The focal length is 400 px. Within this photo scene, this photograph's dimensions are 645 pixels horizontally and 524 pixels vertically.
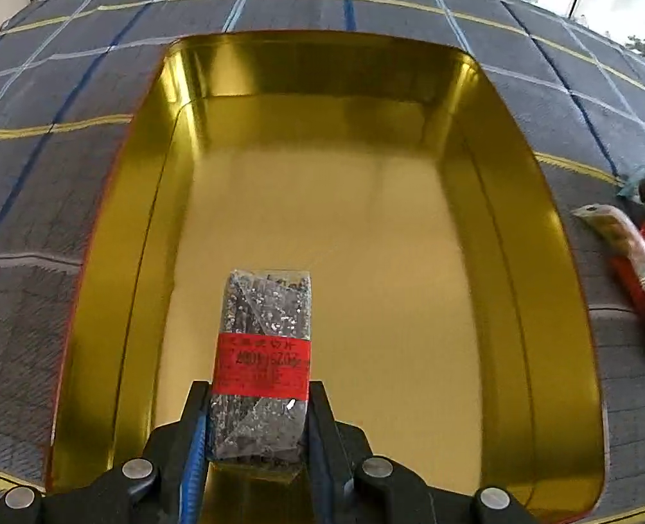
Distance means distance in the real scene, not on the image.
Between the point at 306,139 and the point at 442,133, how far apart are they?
8.6cm

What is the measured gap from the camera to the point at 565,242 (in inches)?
5.22

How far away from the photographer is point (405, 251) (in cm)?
18.3

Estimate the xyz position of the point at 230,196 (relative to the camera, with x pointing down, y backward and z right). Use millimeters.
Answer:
(-33, -191, -45)

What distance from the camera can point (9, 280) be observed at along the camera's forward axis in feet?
0.513

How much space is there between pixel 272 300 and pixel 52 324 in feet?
0.375

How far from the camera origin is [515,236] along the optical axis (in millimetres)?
174

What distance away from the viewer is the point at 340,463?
3.16 inches

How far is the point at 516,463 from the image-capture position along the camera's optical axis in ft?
0.447

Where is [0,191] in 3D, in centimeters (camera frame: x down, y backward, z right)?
(-5.0, -18.6, -20.0)

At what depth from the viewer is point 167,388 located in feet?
0.464

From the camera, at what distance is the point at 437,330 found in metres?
0.164

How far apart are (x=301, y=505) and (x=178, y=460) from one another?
0.224 ft

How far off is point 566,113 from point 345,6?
0.218m

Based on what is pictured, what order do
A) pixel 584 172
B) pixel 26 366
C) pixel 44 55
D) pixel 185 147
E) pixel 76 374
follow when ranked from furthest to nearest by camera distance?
1. pixel 44 55
2. pixel 584 172
3. pixel 185 147
4. pixel 26 366
5. pixel 76 374

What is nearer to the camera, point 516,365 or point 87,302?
point 87,302

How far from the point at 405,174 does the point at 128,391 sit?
0.171 metres

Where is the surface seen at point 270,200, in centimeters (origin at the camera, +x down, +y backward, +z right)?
(-3.0, -19.1, -2.5)

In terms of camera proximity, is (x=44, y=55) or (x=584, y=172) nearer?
(x=584, y=172)

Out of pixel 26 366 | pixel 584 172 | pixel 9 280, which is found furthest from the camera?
pixel 584 172

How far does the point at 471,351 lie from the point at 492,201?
84 mm

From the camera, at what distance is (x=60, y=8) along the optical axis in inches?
13.37

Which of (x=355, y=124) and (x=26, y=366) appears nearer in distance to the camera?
(x=26, y=366)
